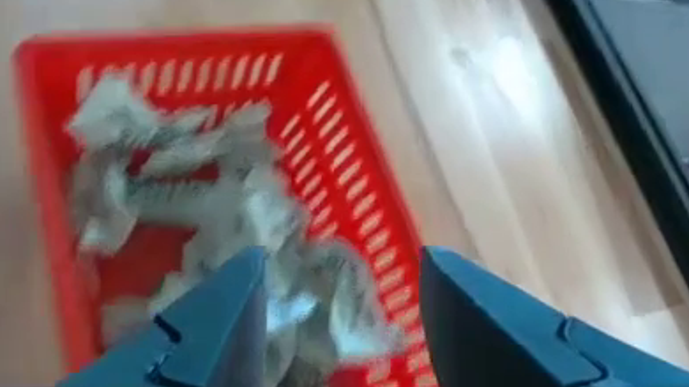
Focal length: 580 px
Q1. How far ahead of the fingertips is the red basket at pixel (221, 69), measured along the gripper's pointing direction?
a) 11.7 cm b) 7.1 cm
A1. a)

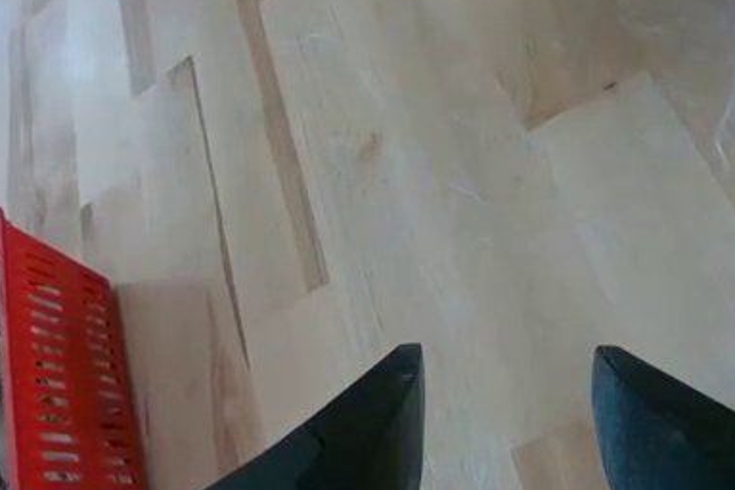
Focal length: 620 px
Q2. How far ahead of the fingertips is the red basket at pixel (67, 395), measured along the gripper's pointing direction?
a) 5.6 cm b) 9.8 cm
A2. b)

